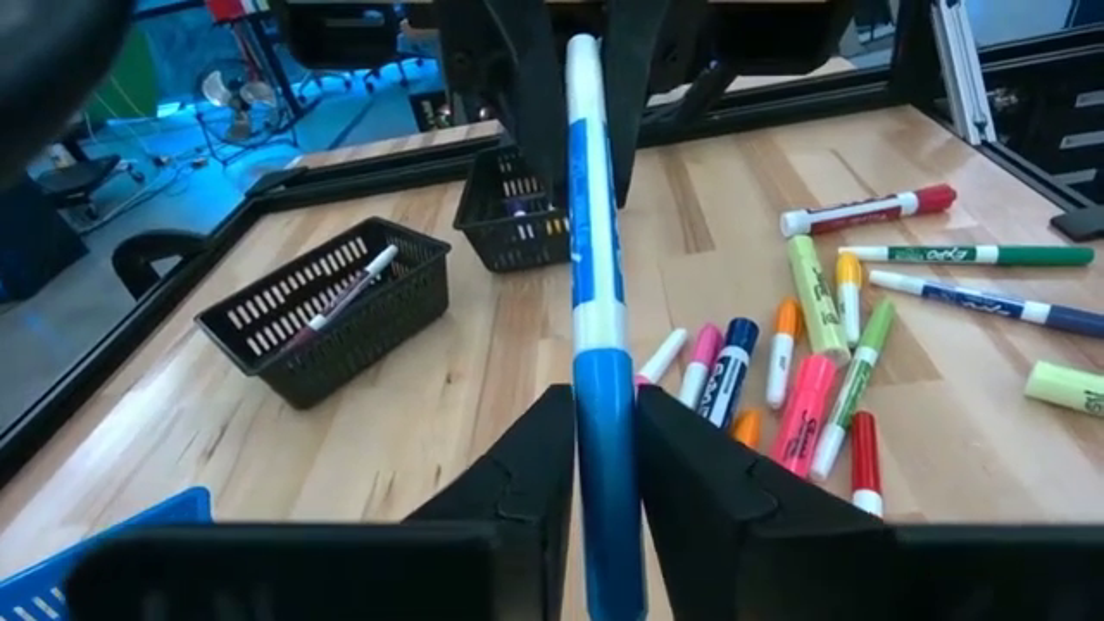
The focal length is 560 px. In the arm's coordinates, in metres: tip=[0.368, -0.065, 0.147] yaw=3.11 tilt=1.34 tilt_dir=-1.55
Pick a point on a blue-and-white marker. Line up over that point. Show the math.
Blue-and-white marker: at (604, 390)
Spot straight below the gripper: (607, 413)
Offset right in the picture ≈ 0.001 m
Offset up in the picture ≈ -0.005 m, after correcting for the viewing angle (in raw pixels, the point is above the landing spot)
Picture right, in the arm's axes = (cos(yaw), sin(yaw)) = (cos(3.11), sin(3.11)) = (-1.000, 0.032)
Picture up, in the arm's axes = (-sin(yaw), cos(yaw)) = (-0.032, -1.000)
Move = offset right × picture right + offset up × picture up = 0.001 × (-1.000, 0.032) + (-0.005) × (-0.032, -1.000) = (-0.001, 0.005) m
New position = tip + move = (0.368, -0.065) + (-0.001, 0.005) = (0.367, -0.060) m
Length of the move = √((-0.001)² + 0.005²) = 0.005 m
Lined up before the move (within 0.02 m)? 0.005 < 0.02, so yes
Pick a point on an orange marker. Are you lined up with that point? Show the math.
Orange marker: at (787, 325)
Spot straight below the gripper: (607, 413)
Offset right in the picture ≈ 0.098 m
Offset up in the picture ≈ 0.189 m
Picture right, in the arm's axes = (cos(yaw), sin(yaw)) = (cos(3.11), sin(3.11)) = (-1.000, 0.032)
Picture up, in the arm's axes = (-sin(yaw), cos(yaw)) = (-0.032, -1.000)
Move = offset right × picture right + offset up × picture up = 0.098 × (-1.000, 0.032) + 0.189 × (-0.032, -1.000) = (-0.104, -0.186) m
New position = tip + move = (0.368, -0.065) + (-0.104, -0.186) = (0.264, -0.251) m
Length of the move = √((-0.104)² + (-0.186)²) = 0.213 m
Lined up (within 0.02 m)? 0.213 ≥ 0.02, so no
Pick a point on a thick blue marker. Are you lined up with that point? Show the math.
Thick blue marker: at (718, 404)
Spot straight below the gripper: (607, 413)
Offset right in the picture ≈ 0.044 m
Offset up in the picture ≈ 0.131 m
Picture right, in the arm's axes = (cos(yaw), sin(yaw)) = (cos(3.11), sin(3.11)) = (-1.000, 0.032)
Picture up, in the arm's axes = (-sin(yaw), cos(yaw)) = (-0.032, -1.000)
Move = offset right × picture right + offset up × picture up = 0.044 × (-1.000, 0.032) + 0.131 × (-0.032, -1.000) = (-0.048, -0.130) m
New position = tip + move = (0.368, -0.065) + (-0.048, -0.130) = (0.320, -0.195) m
Length of the move = √((-0.048)² + (-0.130)²) = 0.139 m
Lined up (within 0.02 m)? 0.139 ≥ 0.02, so no
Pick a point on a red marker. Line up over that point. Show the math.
Red marker: at (925, 200)
Spot straight below the gripper: (607, 413)
Offset right in the picture ≈ 0.230 m
Offset up in the picture ≈ 0.293 m
Picture right, in the arm's axes = (cos(yaw), sin(yaw)) = (cos(3.11), sin(3.11)) = (-1.000, 0.032)
Picture up, in the arm's axes = (-sin(yaw), cos(yaw)) = (-0.032, -1.000)
Move = offset right × picture right + offset up × picture up = 0.230 × (-1.000, 0.032) + 0.293 × (-0.032, -1.000) = (-0.239, -0.286) m
New position = tip + move = (0.368, -0.065) + (-0.239, -0.286) = (0.129, -0.351) m
Length of the move = √((-0.239)² + (-0.286)²) = 0.373 m
Lined up before the move (within 0.02 m)? 0.373 ≥ 0.02, so no
